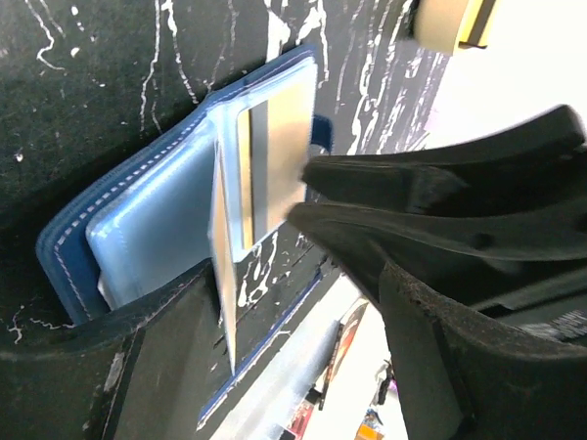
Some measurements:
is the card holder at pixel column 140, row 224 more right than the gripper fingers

no

